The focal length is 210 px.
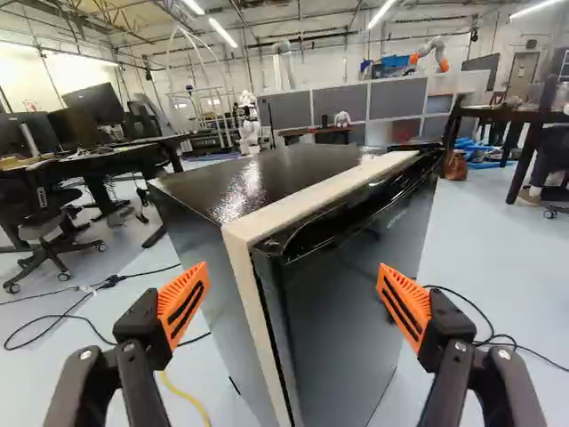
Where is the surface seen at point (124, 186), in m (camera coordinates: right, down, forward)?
(-3.004, -0.665, 3.714)

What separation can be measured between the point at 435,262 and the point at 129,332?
1.55m

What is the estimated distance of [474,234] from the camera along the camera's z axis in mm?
1538

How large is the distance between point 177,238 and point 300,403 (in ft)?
1.11

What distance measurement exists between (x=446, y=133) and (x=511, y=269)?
2.03m

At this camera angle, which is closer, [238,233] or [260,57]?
[238,233]

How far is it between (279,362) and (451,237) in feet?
5.64

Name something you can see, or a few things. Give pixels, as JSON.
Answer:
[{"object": "yellow cable", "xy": [189, 398]}]

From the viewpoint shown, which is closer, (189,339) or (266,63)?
(189,339)

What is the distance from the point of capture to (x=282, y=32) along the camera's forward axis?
19.933 feet

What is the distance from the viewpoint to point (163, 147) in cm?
170.8

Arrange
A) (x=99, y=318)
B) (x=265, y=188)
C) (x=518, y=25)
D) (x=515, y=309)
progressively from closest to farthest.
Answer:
1. (x=265, y=188)
2. (x=515, y=309)
3. (x=99, y=318)
4. (x=518, y=25)

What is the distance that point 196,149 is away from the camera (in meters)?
5.60

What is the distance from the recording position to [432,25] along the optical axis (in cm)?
609.7

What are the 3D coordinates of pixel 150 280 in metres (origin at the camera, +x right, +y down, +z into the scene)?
(-0.945, 0.374, 1.387)

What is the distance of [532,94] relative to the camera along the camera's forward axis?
178.2cm

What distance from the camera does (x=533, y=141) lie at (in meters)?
1.58

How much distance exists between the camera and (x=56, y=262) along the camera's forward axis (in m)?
1.50
